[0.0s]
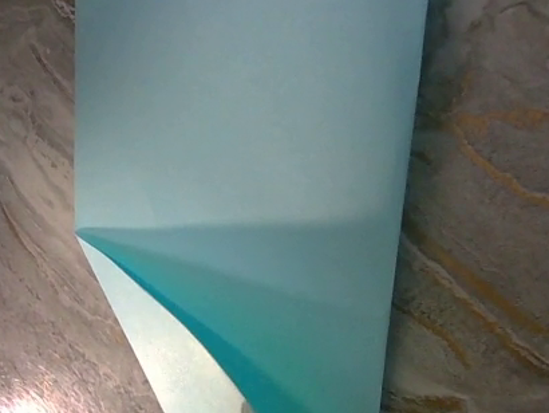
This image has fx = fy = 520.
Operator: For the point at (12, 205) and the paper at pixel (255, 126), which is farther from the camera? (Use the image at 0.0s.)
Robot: point at (12, 205)
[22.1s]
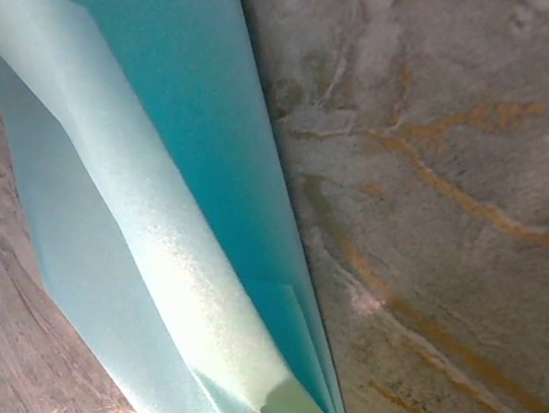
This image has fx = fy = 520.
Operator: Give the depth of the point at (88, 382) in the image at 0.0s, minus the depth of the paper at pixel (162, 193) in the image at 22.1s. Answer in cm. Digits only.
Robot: 6.5
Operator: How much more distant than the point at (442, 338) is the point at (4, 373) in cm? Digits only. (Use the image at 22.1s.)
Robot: 13.9
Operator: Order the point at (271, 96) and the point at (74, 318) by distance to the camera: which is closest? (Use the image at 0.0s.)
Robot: point at (271, 96)
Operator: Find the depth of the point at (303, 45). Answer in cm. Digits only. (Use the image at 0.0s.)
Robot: 10.3
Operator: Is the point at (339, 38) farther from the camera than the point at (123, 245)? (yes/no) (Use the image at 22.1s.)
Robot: no
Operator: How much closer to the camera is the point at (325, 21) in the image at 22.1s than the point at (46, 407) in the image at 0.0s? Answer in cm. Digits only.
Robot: 10.9
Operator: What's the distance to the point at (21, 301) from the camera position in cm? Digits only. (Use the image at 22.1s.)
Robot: 16.7
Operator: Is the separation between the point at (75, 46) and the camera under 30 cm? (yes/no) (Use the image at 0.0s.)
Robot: yes
